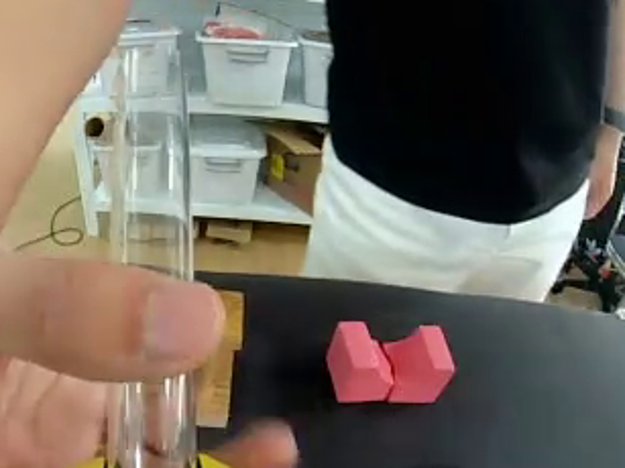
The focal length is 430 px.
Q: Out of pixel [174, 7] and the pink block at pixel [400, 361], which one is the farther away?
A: pixel [174, 7]
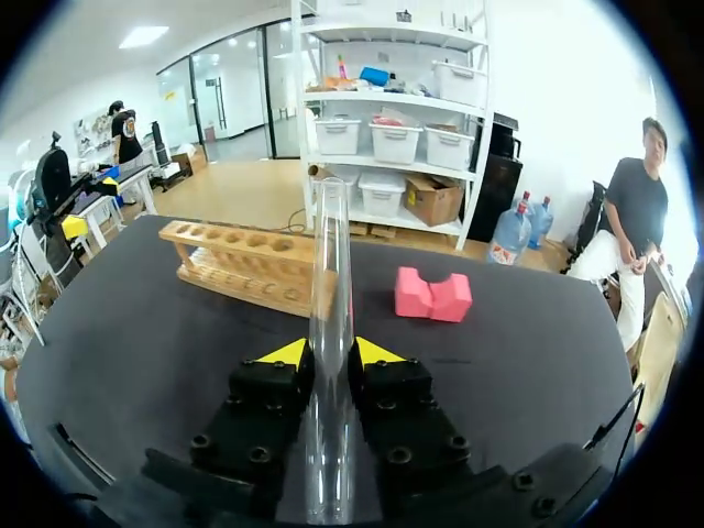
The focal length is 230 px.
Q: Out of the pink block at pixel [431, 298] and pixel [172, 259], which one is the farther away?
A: pixel [172, 259]
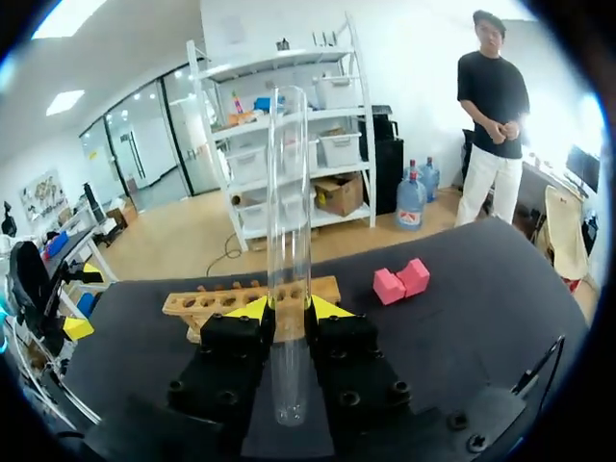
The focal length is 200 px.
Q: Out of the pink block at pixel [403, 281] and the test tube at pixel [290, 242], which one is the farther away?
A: the pink block
